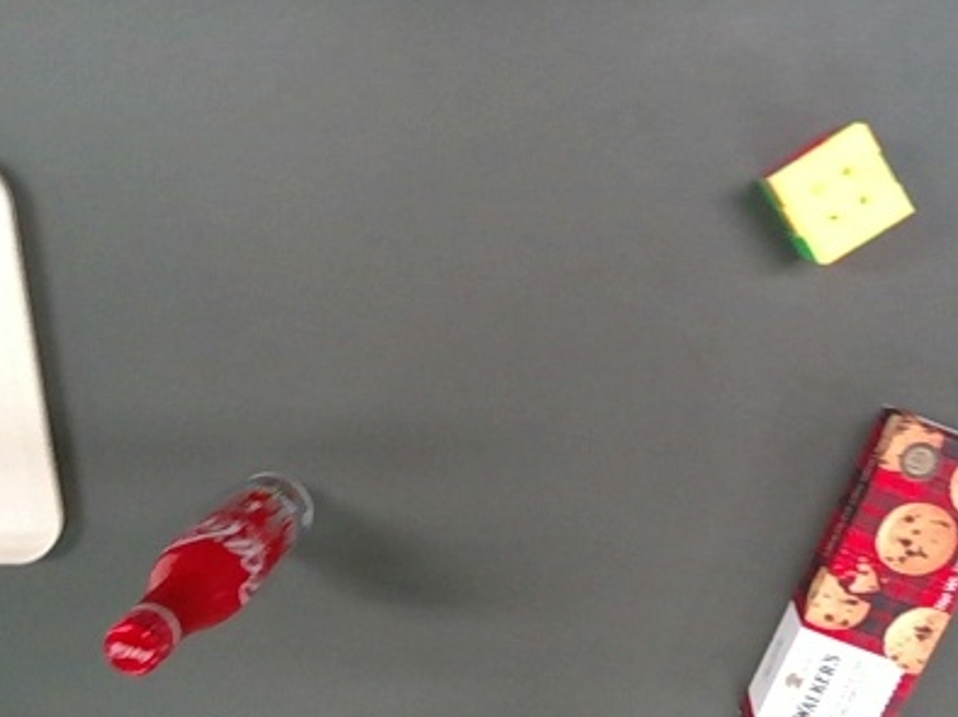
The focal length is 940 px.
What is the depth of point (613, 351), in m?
0.586
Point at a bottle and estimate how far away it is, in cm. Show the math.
Location: (207, 574)
Opposite edges: (178, 540), (237, 611)
Size in the image = √((237 - 178)² + (611 - 540)²) = 92 px
True size ≈ 5.1 cm
Depth = focal length · true size / size in the image = 940 · 5.1 / 92 = 52.1 cm
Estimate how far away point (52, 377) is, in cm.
59.7
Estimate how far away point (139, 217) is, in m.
0.568
